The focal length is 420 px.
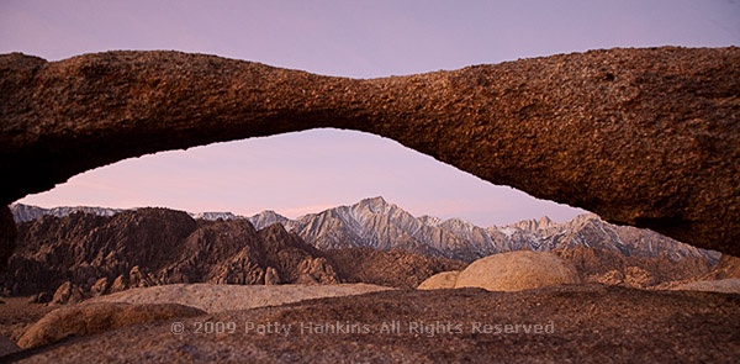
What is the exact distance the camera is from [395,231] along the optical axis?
2127 inches

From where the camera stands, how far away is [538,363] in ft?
12.3

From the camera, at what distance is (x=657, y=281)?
27.0 meters

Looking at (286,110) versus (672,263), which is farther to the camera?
(672,263)

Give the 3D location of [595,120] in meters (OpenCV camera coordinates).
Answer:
(2.49, -0.68, 4.63)

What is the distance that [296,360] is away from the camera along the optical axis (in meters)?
3.61

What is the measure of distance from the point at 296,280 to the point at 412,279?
26.2 ft

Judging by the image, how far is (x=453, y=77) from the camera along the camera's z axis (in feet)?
17.0

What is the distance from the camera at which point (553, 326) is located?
4871mm

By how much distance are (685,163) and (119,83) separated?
6.40 m

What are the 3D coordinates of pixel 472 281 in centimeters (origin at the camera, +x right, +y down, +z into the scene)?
(322, 312, 1312)

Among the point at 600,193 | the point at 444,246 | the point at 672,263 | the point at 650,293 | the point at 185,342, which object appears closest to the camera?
the point at 185,342

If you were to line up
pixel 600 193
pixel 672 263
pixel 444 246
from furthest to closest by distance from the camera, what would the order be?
pixel 444 246
pixel 672 263
pixel 600 193

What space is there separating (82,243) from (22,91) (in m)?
29.6

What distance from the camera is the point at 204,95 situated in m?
5.02

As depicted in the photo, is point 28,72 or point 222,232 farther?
point 222,232

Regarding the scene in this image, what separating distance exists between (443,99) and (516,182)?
1420 millimetres

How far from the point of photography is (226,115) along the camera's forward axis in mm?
5102

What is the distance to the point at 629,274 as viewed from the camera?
28344 mm

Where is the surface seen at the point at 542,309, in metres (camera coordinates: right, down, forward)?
(2.29, 1.69, 5.59)

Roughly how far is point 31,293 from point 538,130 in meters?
29.9

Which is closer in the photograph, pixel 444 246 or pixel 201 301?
pixel 201 301

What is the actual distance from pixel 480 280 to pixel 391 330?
8847mm
